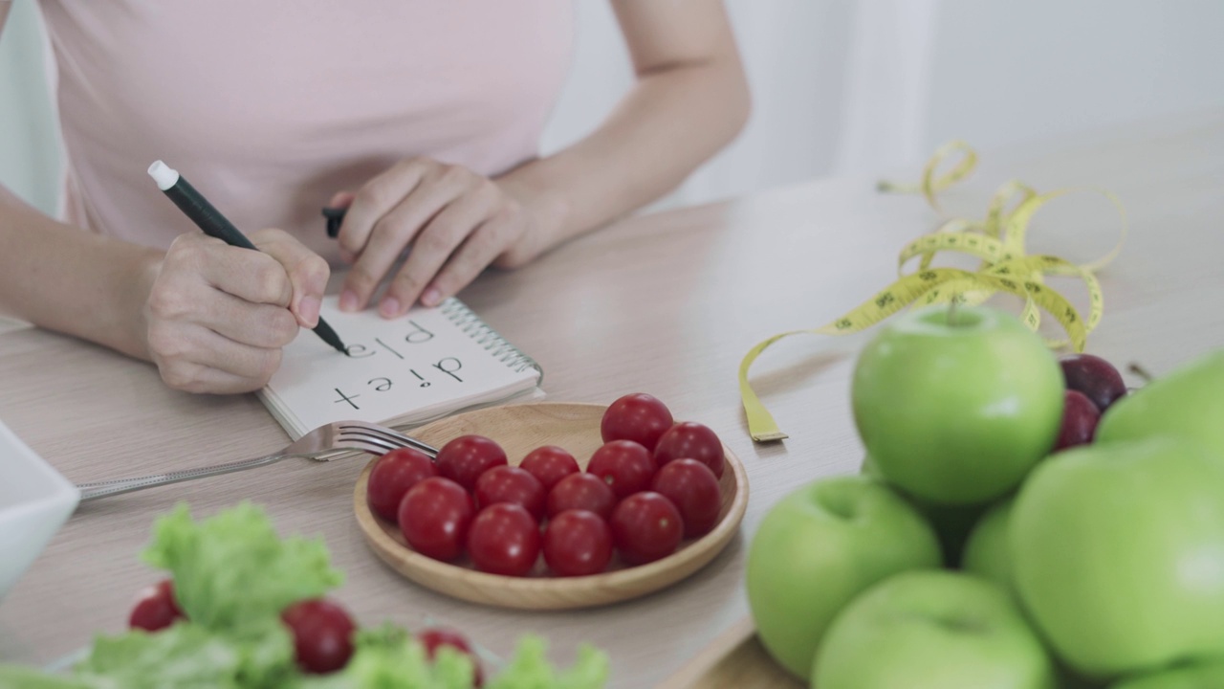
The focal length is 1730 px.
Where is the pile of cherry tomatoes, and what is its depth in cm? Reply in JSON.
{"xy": [558, 496], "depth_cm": 70.2}
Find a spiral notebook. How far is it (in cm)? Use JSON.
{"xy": [398, 370], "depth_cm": 87.5}
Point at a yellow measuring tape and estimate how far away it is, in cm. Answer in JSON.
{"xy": [956, 281], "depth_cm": 95.4}
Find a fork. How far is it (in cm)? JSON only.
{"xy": [300, 448], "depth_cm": 77.1}
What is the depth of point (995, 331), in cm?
58.9
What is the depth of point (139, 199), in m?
1.102
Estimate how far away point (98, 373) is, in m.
0.889
